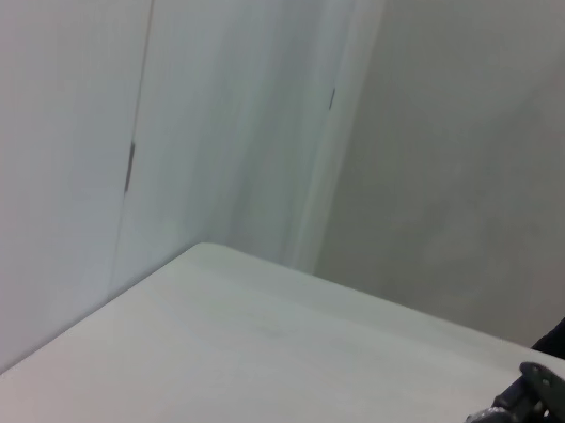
Which has more distance from the camera: the spot at [318, 0] or the table at [257, 360]? spot at [318, 0]
What's the depth to the spot at [550, 190]? (in cm) Roughly is fine. Leave out the unit. 143
What's the camera depth reading for the spot at [158, 392]? (in cm) Roughly is fine. Leave out the unit. 47
What distance is the spot at [273, 178] from the camera at? (in cm) Roughly is fine. Leave out the unit. 96
